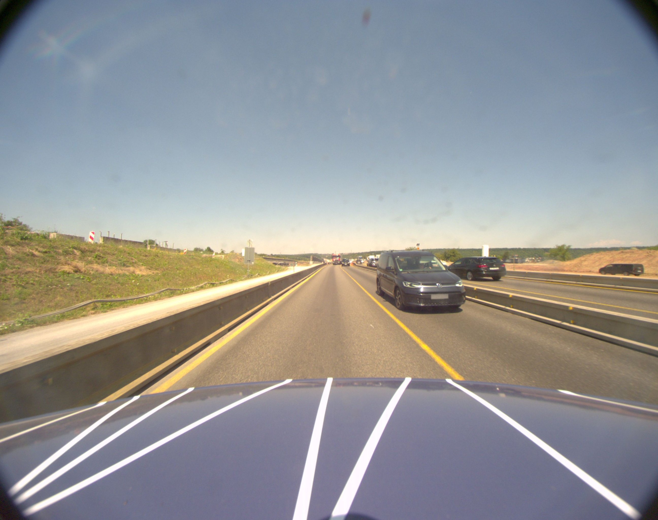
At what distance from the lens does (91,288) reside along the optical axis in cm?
1186

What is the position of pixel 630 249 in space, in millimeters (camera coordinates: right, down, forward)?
(59700, -2530, 46011)

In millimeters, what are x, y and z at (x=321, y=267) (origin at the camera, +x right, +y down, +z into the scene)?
(-1789, 883, 43880)

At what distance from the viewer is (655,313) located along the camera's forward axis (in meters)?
6.09

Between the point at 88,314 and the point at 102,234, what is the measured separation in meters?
17.5

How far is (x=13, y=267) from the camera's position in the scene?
35.2 feet

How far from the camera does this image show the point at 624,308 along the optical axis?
675 cm

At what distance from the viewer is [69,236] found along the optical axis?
1648 centimetres

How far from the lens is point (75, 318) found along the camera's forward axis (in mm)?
7713

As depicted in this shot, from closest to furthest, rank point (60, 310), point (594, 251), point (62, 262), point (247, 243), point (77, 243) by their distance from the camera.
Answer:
point (60, 310), point (62, 262), point (77, 243), point (247, 243), point (594, 251)

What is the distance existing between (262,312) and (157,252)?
21760 millimetres

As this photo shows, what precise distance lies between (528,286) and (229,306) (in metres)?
14.1

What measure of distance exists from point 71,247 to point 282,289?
14904 mm

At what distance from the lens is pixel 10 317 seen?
26.4 ft

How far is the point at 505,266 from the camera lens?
12415 mm

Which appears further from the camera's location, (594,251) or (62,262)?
(594,251)

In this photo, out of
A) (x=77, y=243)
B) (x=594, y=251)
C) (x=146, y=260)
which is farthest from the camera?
(x=594, y=251)

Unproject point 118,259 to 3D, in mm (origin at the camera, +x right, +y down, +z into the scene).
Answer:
(-15564, -219, 16982)

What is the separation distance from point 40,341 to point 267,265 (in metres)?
42.5

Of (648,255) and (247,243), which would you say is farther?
(648,255)

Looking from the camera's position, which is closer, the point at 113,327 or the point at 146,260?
the point at 113,327

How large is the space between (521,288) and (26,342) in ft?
56.6

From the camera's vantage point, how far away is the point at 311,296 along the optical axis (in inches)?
418
